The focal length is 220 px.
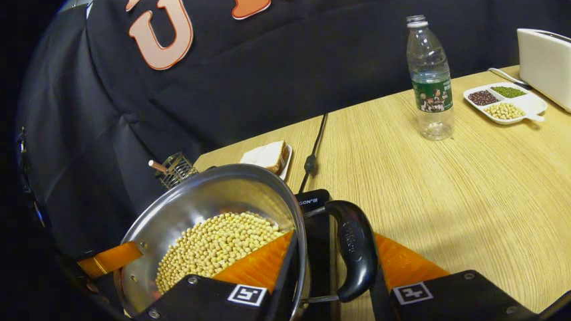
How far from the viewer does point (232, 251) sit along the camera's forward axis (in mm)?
227

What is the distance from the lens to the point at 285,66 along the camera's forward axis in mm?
567

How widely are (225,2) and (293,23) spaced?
23.5 cm

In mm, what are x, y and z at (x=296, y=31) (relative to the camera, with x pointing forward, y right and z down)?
(492, 13, -402)

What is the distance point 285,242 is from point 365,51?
1.934ft

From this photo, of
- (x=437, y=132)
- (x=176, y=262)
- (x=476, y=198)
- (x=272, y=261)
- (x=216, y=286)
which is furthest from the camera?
(x=437, y=132)

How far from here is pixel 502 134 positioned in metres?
0.214

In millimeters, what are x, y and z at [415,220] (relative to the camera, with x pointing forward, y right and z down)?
(218, 154, 90)

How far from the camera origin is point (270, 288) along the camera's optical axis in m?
0.087

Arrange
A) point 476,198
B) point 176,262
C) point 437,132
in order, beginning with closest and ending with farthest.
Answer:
point 476,198 → point 176,262 → point 437,132

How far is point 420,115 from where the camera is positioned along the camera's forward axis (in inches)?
11.83

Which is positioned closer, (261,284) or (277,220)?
(261,284)

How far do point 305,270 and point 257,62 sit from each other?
2.023 feet

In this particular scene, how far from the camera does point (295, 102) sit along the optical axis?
0.640 m

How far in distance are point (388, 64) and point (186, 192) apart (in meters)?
0.616

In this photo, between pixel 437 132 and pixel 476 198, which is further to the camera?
pixel 437 132

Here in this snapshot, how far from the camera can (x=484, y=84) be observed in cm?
32.8

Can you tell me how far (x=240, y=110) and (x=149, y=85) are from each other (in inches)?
16.88

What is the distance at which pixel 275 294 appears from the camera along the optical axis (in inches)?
3.25

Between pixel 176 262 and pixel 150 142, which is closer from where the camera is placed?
pixel 176 262

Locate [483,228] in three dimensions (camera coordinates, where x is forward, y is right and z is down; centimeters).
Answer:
(15.0, 21.3, 9.8)

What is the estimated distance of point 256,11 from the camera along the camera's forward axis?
462 mm

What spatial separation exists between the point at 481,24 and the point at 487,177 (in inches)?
25.18
